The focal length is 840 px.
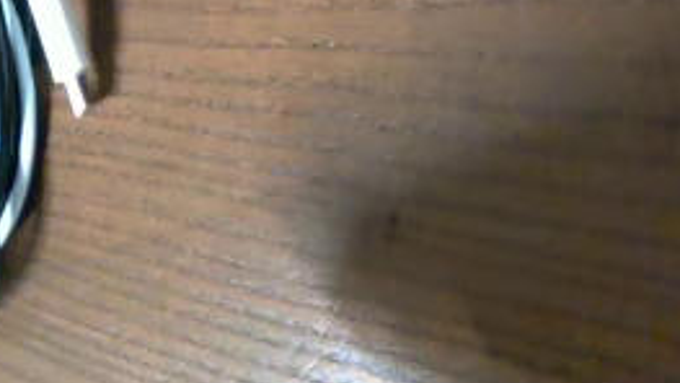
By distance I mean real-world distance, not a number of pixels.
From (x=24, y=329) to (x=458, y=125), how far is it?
0.313 feet

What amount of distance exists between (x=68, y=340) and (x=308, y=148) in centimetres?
6.3

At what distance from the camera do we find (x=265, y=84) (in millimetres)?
138

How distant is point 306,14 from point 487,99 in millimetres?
32

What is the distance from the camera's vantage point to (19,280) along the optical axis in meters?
0.161

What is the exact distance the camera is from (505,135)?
0.121 metres

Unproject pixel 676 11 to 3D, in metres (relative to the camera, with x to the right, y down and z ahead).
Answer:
(0.040, -0.022, 0.113)

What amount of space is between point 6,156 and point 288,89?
2.23 inches

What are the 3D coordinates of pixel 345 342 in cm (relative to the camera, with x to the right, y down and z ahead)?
(0.0, 2.3, 13.1)

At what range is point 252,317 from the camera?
13.8cm

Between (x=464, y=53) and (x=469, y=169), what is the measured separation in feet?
0.054

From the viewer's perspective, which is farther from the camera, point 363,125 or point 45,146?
point 45,146

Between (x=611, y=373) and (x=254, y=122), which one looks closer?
(x=611, y=373)

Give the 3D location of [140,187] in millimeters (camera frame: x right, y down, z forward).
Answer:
(-36, -1, 148)

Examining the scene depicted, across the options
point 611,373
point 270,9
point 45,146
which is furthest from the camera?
point 45,146

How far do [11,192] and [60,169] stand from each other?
0.035ft

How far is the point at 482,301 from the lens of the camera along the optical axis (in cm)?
12.2

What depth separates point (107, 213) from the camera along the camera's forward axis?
152 mm

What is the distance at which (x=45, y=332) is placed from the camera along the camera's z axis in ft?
0.520

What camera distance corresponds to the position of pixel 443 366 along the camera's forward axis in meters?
0.124

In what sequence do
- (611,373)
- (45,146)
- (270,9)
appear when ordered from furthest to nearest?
(45,146) → (270,9) → (611,373)

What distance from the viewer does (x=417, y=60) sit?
127 millimetres
